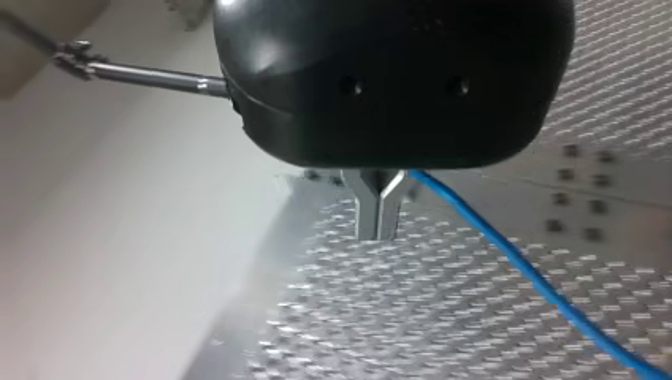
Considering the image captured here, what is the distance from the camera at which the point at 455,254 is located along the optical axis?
420 millimetres

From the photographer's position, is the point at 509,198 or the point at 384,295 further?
the point at 509,198

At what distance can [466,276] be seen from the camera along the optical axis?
1.329ft

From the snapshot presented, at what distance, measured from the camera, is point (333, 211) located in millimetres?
481

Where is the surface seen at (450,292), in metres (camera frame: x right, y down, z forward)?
(0.091, 0.072, 0.399)

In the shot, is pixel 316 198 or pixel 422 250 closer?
pixel 422 250

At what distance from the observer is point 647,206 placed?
0.407m

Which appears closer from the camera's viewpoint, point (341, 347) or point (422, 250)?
point (341, 347)

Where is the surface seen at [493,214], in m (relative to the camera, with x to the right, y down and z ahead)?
(0.138, 0.009, 0.437)

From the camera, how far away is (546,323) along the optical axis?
36.5cm

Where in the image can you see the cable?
(525, 269)

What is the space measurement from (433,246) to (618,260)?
0.146 meters

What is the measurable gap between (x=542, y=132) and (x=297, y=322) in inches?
11.98

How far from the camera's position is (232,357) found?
0.408 meters

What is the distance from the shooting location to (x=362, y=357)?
15.03 inches

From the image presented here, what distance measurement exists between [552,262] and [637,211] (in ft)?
0.287

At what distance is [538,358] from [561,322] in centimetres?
3.5

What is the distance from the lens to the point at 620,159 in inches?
17.44
